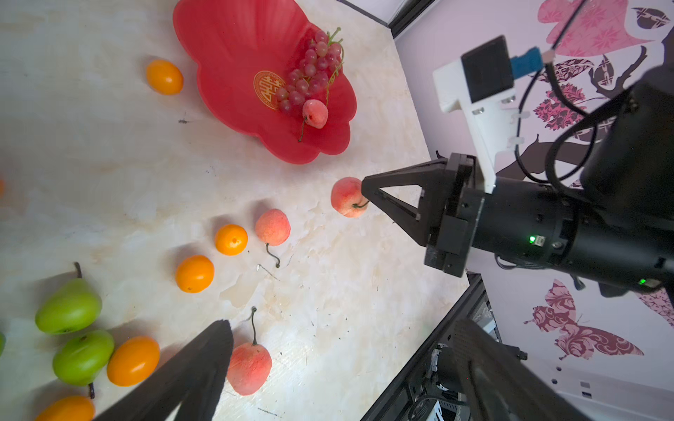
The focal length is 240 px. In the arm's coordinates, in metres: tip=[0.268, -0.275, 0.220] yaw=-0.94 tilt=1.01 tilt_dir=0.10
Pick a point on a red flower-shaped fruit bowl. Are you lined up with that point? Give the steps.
Red flower-shaped fruit bowl: at (244, 40)
Going straight down, the gripper lands at: (212, 312)
Error right in the image ≈ -0.018 m (measured in the arm's xy plane; from this camera angle, the point appears right of the landing spot)
Error up in the image ≈ 0.336 m
Image right, in the arm's axes = (cos(yaw), sin(yaw)) = (cos(-0.94), sin(-0.94)) = (0.590, -0.808)
Image up, in the arm's axes = (-sin(yaw), cos(yaw)) = (0.808, 0.590)
Move = error right × image right + error up × image up = -0.018 × (0.590, -0.808) + 0.336 × (0.808, 0.590) = (0.261, 0.213) m
Goal = tip + move = (0.268, -0.275) + (0.261, 0.213) = (0.529, -0.062) m
Distance to move = √(0.261² + 0.213²) = 0.337 m
Lined up (within 0.02 m)? 0.337 ≥ 0.02, so no
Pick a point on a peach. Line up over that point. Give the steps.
Peach: at (349, 202)
Going straight down, the gripper lands at: (212, 312)
Error right in the image ≈ 0.094 m
Error up in the image ≈ 0.103 m
Image right, in the arm's axes = (cos(yaw), sin(yaw)) = (cos(-0.94), sin(-0.94)) = (0.590, -0.808)
Image up, in the arm's axes = (-sin(yaw), cos(yaw)) = (0.808, 0.590)
Move = error right × image right + error up × image up = 0.094 × (0.590, -0.808) + 0.103 × (0.808, 0.590) = (0.139, -0.015) m
Goal = tip + move = (0.268, -0.275) + (0.139, -0.015) = (0.407, -0.290) m
Distance to move = √(0.139² + (-0.015)²) = 0.140 m
Lined up to begin with (within 0.02 m)? 0.140 ≥ 0.02, so no
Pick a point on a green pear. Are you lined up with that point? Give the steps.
Green pear: at (78, 363)
Going straight down, the gripper lands at: (212, 312)
Error right in the image ≈ -0.087 m
Error up in the image ≈ -0.026 m
Image right, in the arm's axes = (cos(yaw), sin(yaw)) = (cos(-0.94), sin(-0.94)) = (0.590, -0.808)
Image up, in the arm's axes = (-sin(yaw), cos(yaw)) = (0.808, 0.590)
Move = error right × image right + error up × image up = -0.087 × (0.590, -0.808) + (-0.026) × (0.808, 0.590) = (-0.072, 0.055) m
Goal = tip + move = (0.268, -0.275) + (-0.072, 0.055) = (0.196, -0.220) m
Distance to move = √((-0.072)² + 0.055²) = 0.091 m
Lined up (within 0.02 m)? 0.091 ≥ 0.02, so no
